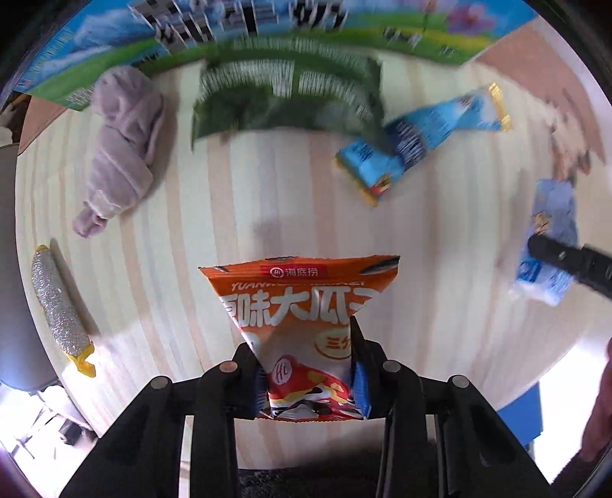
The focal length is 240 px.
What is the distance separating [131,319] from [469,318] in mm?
236

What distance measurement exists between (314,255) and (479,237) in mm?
110

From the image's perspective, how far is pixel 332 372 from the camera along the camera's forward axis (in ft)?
0.262

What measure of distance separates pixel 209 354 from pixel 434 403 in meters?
0.126

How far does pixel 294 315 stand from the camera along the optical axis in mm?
79

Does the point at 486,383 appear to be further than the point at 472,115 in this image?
Yes

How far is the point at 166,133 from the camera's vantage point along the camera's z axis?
10.1cm

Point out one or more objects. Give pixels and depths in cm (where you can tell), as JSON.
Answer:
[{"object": "large blue-green printed bag", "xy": [267, 30]}, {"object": "tissue pack", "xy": [551, 229]}, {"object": "dark green packet", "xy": [287, 100]}, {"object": "blue wrapper", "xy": [425, 134], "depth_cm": 10.9}, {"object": "orange snack packet", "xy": [301, 306], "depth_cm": 7.9}, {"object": "rolled lilac cloth", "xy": [122, 141], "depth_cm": 9.7}]

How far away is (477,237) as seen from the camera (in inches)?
4.90

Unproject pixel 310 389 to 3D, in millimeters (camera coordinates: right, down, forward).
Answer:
(1, 50, 80)

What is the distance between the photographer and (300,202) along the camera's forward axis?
115mm

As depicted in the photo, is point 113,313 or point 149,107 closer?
point 149,107

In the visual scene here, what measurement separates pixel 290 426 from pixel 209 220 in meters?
0.160

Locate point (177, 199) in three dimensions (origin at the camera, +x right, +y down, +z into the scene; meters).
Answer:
(-0.070, -0.032, 0.110)

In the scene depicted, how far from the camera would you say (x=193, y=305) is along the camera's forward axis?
0.123m

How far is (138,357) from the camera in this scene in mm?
128

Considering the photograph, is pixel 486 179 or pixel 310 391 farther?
pixel 486 179

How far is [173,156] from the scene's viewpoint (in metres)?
0.104
